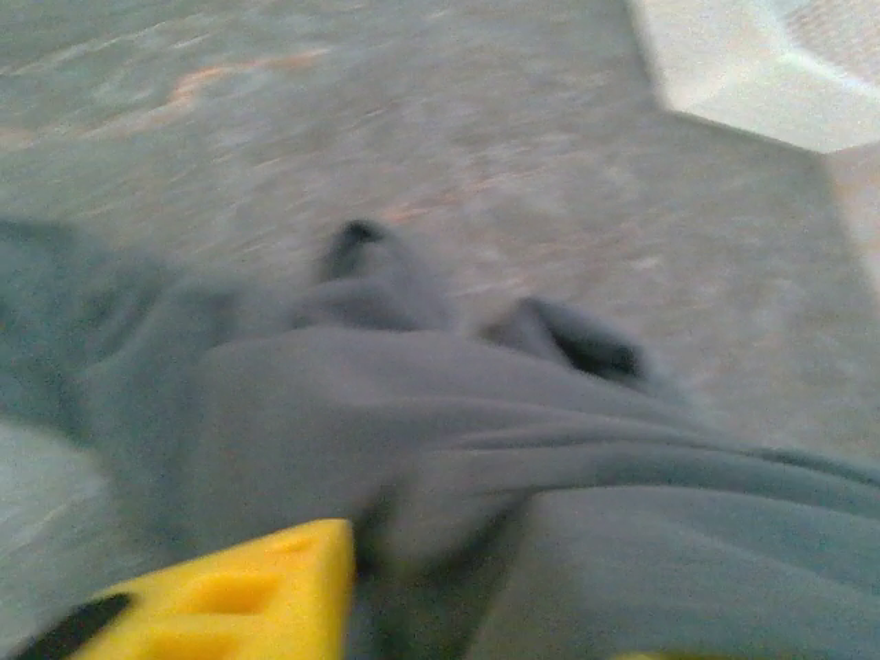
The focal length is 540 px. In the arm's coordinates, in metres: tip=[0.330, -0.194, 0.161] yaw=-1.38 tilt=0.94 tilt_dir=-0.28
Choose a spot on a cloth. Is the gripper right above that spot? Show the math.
Cloth: at (634, 530)
Spot straight below the gripper: (393, 531)
Gap right in the picture ≈ 0.016 m
Gap up in the picture ≈ 0.000 m
Picture right, in the arm's axes = (cos(yaw), sin(yaw)) = (cos(-1.38), sin(-1.38)) = (0.190, -0.982)
Picture up, in the arm's axes = (-sin(yaw), cos(yaw)) = (0.982, 0.190)
Move = gap right × picture right + gap up × picture up = 0.016 × (0.190, -0.982) + 0.000 × (0.982, 0.190) = (0.003, -0.016) m
Target = tip + move = (0.330, -0.194) + (0.003, -0.016) = (0.333, -0.210) m
Distance to move = √(0.003² + (-0.016)²) = 0.016 m
Lined up (within 0.02 m)? 0.016 < 0.02, so yes
